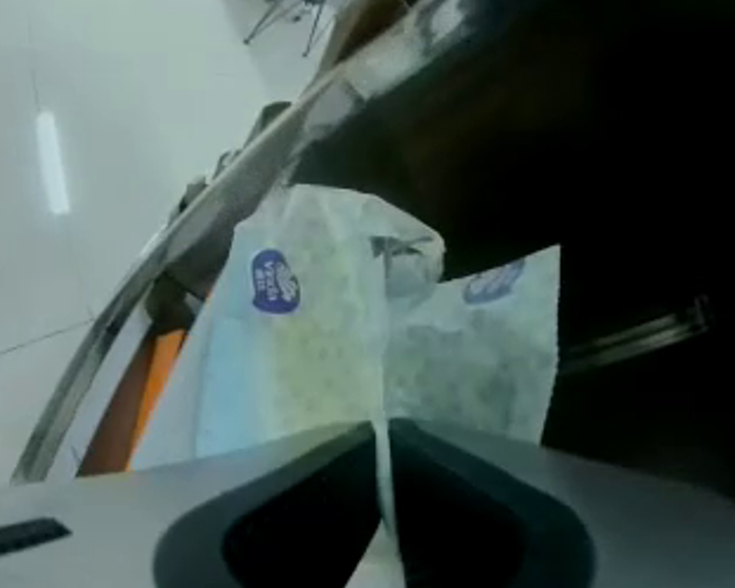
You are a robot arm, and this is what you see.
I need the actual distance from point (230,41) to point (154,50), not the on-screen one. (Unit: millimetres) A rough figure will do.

roughly 434 millimeters

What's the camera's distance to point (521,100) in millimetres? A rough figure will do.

roughly 188 millimeters

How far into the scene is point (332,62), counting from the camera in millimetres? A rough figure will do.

roughly 251 millimeters

